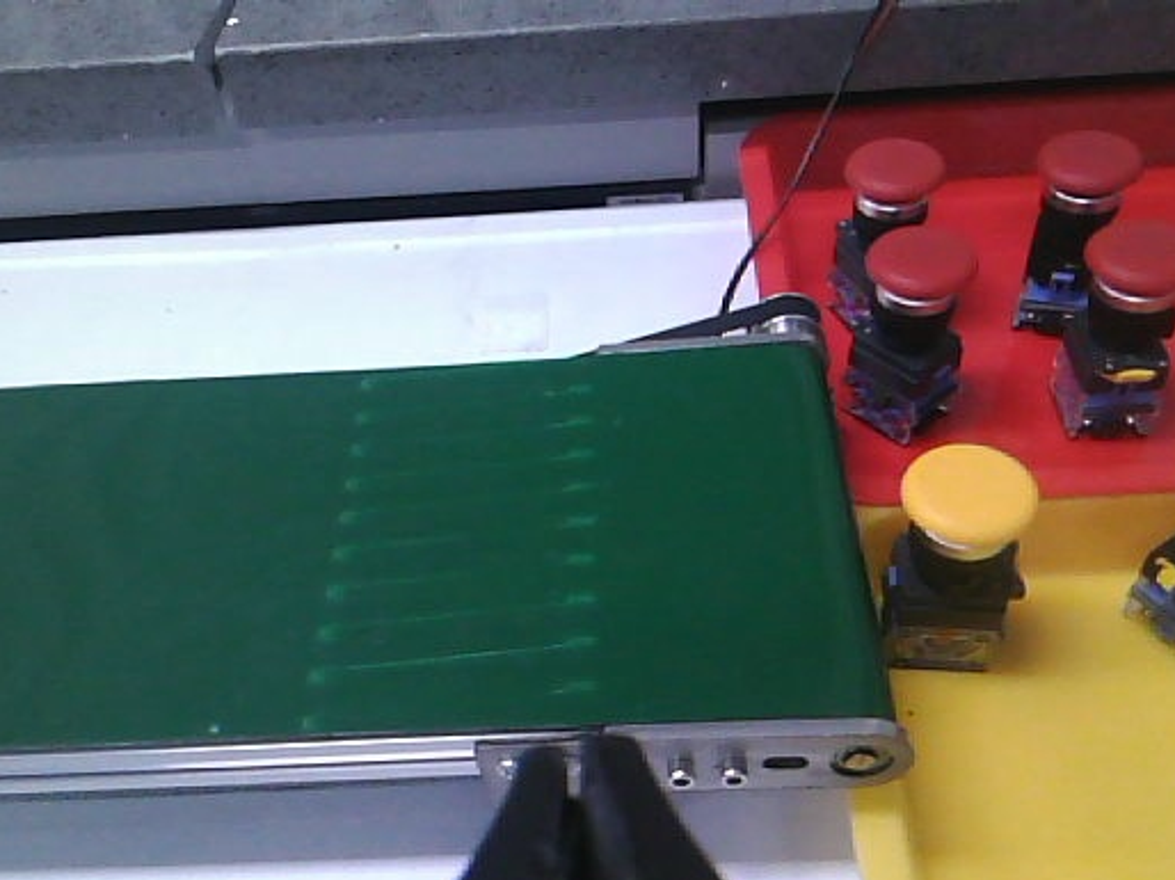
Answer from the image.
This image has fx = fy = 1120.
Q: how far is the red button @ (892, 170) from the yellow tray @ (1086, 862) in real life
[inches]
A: 10.1 in
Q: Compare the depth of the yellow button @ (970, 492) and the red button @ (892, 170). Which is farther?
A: the red button
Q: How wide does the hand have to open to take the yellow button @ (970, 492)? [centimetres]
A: 3.5 cm
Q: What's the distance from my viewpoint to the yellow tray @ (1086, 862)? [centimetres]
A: 32.7 cm
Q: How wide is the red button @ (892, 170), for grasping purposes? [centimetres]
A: 3.6 cm
